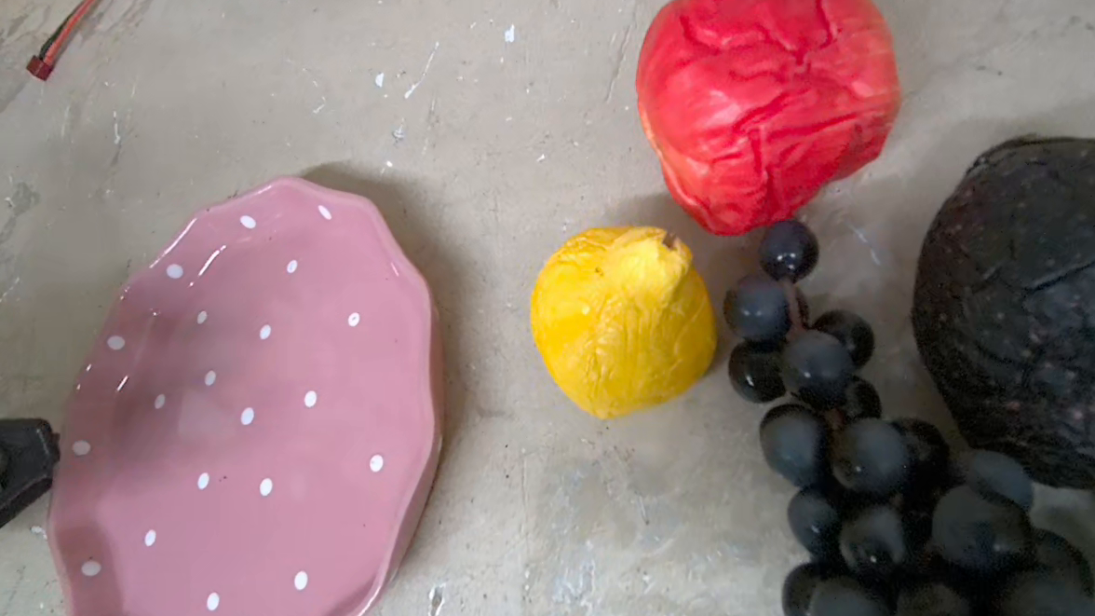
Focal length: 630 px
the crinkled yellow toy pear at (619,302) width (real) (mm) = 53
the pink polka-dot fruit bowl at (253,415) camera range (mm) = 266
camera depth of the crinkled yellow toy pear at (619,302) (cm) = 17.6
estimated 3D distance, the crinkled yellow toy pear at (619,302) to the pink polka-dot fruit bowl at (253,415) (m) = 0.179
